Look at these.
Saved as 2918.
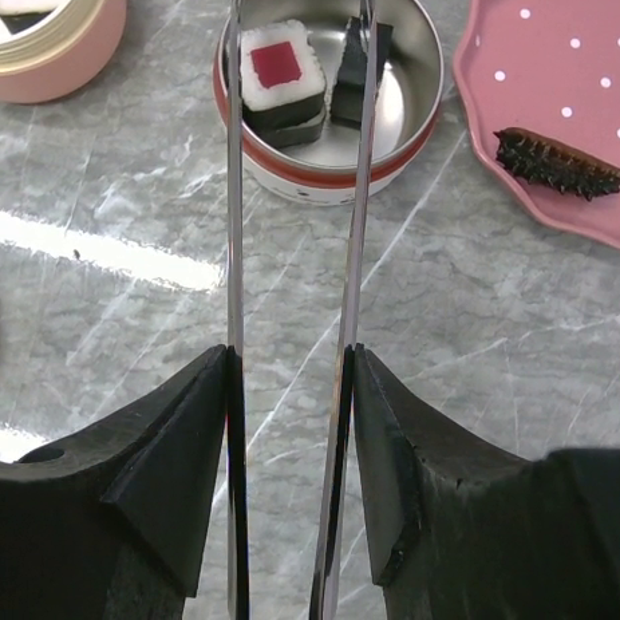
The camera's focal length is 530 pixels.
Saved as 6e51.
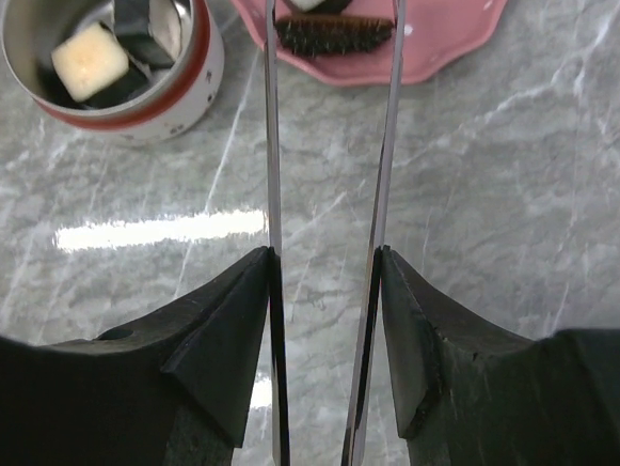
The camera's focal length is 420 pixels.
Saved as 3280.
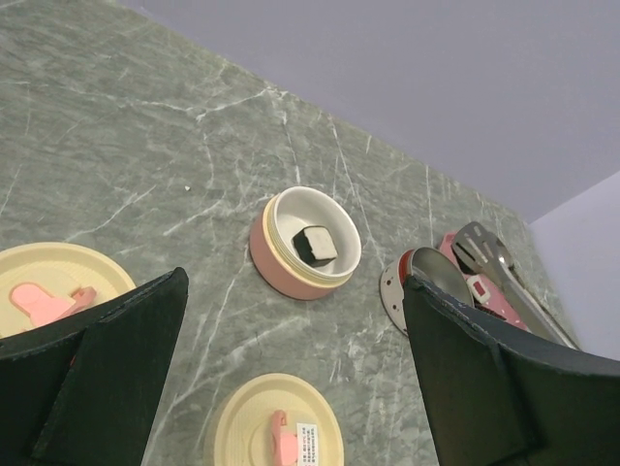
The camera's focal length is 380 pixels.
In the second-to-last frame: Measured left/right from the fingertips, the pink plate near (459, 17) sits 8.4 cm to the right.
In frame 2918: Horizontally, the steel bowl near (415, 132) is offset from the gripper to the right.
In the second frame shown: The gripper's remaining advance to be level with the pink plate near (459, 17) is 19.3 cm.
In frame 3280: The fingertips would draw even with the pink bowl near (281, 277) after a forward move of 12.3 cm.
